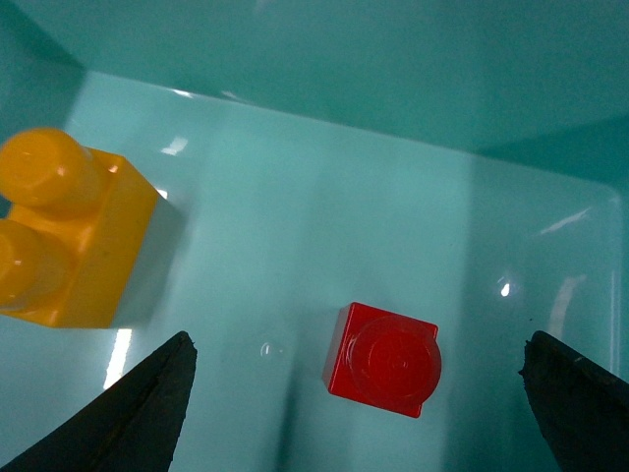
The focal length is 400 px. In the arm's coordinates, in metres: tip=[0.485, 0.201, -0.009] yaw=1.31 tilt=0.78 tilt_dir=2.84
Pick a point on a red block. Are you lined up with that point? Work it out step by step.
Red block: at (386, 359)
Going straight down, the gripper lands at: (345, 337)
Error right in the picture: about 0.010 m
Error up in the picture: about -0.007 m
Picture right, in the arm's axes = (cos(yaw), sin(yaw)) = (cos(1.31), sin(1.31)) = (0.258, 0.966)
Picture up, in the arm's axes = (-sin(yaw), cos(yaw)) = (-0.966, 0.258)
Move = error right * picture right + error up * picture up = 0.010 * (0.258, 0.966) + (-0.007) * (-0.966, 0.258) = (0.009, 0.008) m
Target = tip + move = (0.485, 0.201) + (0.009, 0.008) = (0.494, 0.209) m
Length of the move = sqrt(0.009^2 + 0.008^2) = 0.012 m
Lined up (within 0.02 m)? 0.012 < 0.02, so yes
